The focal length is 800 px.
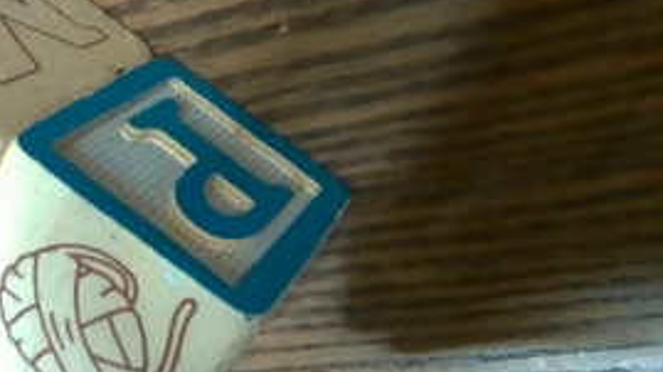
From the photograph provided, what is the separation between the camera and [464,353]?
0.336ft

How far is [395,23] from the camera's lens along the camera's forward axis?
87 millimetres

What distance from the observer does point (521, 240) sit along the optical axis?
9.3 cm

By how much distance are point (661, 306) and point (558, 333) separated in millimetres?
12

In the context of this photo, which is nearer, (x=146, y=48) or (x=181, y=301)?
(x=181, y=301)

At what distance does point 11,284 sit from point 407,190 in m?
0.045

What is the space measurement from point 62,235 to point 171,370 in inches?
0.66

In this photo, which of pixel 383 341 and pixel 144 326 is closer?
pixel 144 326

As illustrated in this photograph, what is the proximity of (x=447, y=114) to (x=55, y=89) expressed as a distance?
43 mm

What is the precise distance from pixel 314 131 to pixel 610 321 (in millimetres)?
41

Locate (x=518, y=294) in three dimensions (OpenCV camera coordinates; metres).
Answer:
(0.022, 0.013, 0.096)

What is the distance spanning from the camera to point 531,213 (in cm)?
9.1

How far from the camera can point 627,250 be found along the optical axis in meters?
0.090

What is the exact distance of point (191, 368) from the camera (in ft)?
0.258

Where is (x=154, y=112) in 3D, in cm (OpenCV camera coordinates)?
(-2.0, -0.8, 9.0)

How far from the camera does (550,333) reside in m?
0.097

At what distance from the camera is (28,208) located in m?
0.077

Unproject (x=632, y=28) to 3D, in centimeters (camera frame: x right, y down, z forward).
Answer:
(3.0, -1.6, 7.9)

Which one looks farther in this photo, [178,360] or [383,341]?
[383,341]

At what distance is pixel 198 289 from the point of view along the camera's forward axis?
75mm

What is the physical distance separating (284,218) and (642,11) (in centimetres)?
4.3
